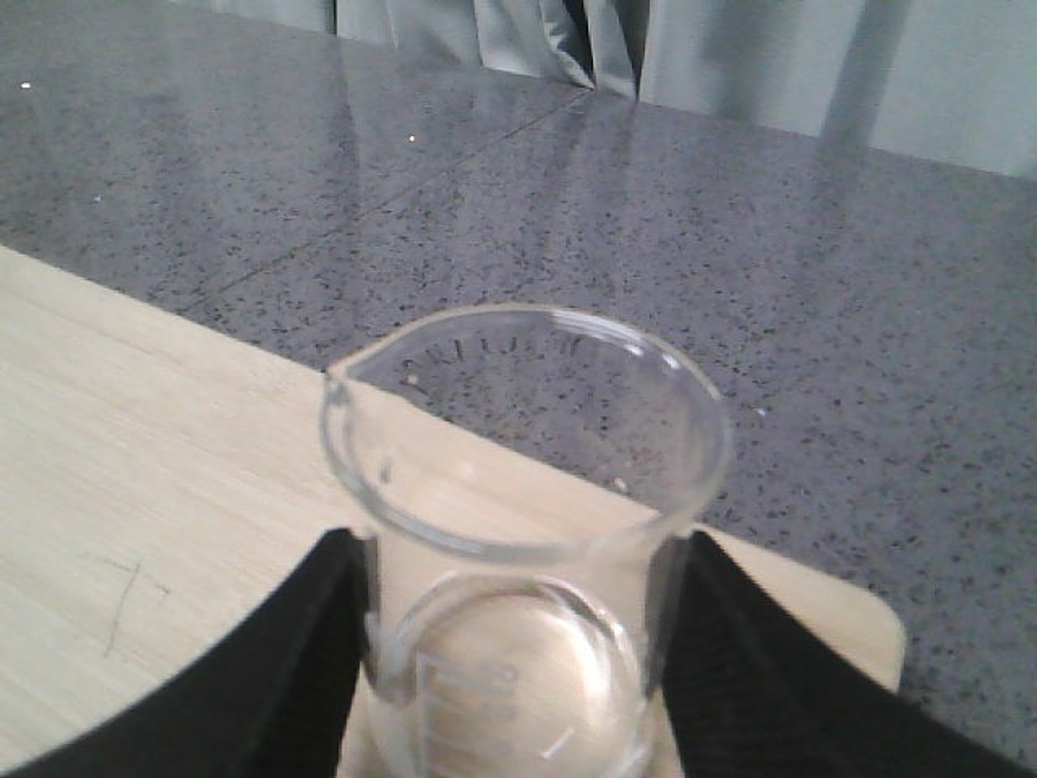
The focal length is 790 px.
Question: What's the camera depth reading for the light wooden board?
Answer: roughly 17 cm

